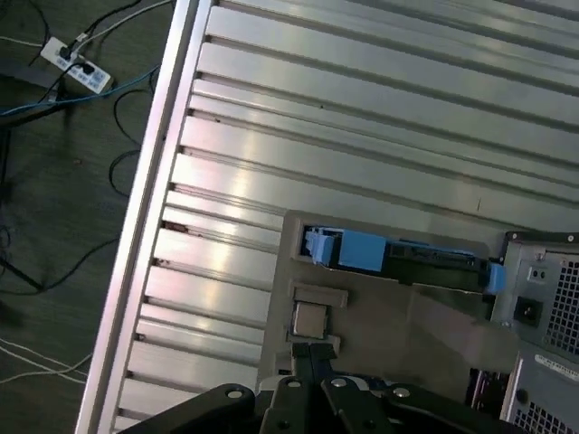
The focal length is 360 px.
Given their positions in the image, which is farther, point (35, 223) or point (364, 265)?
point (35, 223)

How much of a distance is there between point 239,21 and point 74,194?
3.478 feet

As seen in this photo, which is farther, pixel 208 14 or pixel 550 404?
pixel 208 14

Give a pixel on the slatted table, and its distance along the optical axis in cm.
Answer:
[362, 118], 38.0 cm

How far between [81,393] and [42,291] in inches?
14.47

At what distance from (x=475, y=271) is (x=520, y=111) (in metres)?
0.259

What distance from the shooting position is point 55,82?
114.3 centimetres

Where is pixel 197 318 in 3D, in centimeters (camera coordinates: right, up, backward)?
(-9.3, -10.1, -37.1)

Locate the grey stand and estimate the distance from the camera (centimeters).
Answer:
[398,316], 36.8 centimeters

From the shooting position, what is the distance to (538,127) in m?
0.383

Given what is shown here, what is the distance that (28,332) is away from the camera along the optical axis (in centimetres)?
118.8

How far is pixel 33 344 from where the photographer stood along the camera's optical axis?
1.188m

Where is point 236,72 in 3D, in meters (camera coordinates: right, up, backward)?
(-0.053, 0.156, -0.376)

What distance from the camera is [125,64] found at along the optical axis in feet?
3.980

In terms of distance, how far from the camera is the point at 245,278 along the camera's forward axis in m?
0.374

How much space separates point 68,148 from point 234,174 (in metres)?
1.086

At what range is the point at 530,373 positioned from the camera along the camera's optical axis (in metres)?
0.301

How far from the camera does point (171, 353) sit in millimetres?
370

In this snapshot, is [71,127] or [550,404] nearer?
[550,404]
